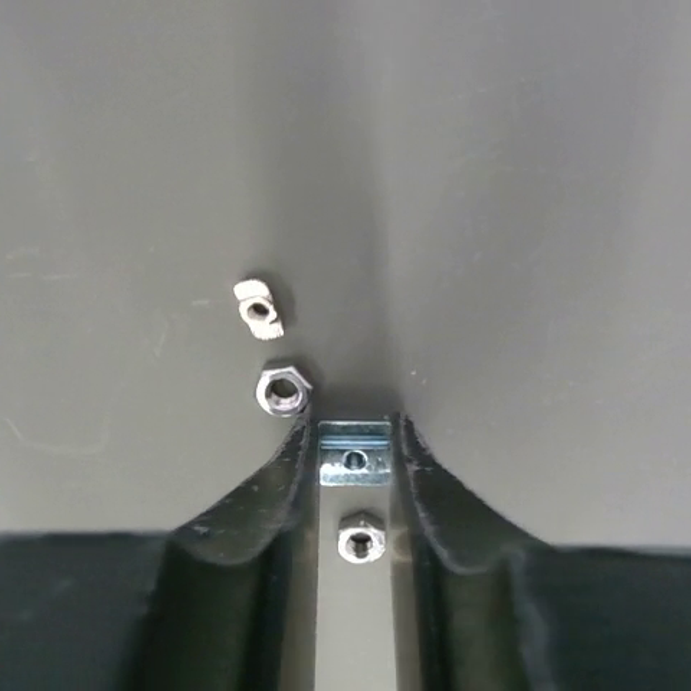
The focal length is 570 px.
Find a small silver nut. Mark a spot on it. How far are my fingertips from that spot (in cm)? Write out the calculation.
Where the fingertips would meet: at (358, 427), depth ≈ 14.9 cm
Small silver nut: at (362, 531), depth ≈ 15.9 cm
Ahead = object depth - fingertip depth = 15.9 - 14.9 = 1.0 cm
Right of the fingertips ≈ 0.1 cm
Down from the fingertips ≈ 3.1 cm
Distance = √(ahead² + right² + down²) = √(1.0² + 0.1² + 3.1²) = 3.3 cm
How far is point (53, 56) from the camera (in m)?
0.12
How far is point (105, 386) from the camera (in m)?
0.15
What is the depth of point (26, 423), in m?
0.15
